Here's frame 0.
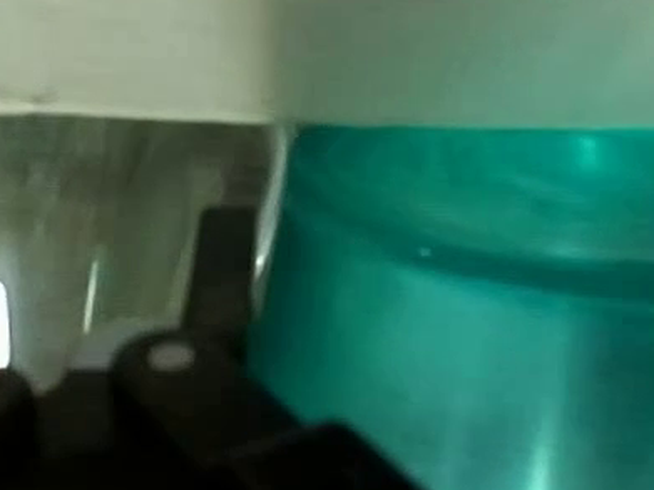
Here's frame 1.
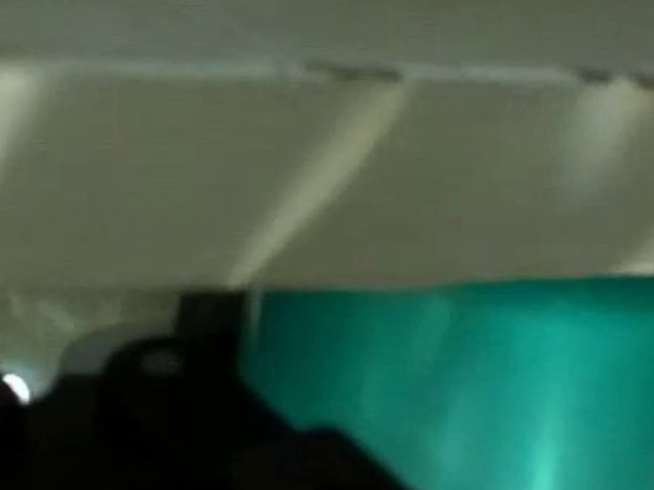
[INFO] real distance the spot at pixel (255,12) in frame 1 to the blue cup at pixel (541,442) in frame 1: 6.2 centimeters
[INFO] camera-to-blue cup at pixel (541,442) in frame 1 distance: 14.4 centimeters
